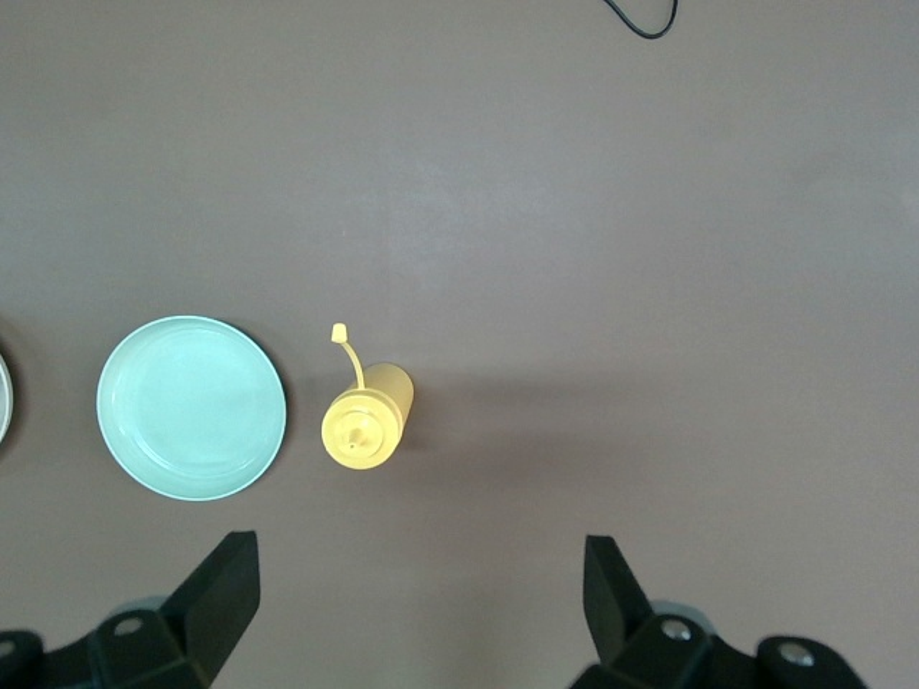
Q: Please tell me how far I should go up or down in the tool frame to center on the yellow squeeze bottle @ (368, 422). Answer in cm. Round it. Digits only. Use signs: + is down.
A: 3
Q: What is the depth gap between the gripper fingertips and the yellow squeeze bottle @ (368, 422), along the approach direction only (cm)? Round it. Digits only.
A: 27
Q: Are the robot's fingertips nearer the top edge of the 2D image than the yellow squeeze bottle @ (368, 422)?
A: no
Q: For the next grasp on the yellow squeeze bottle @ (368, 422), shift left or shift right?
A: left
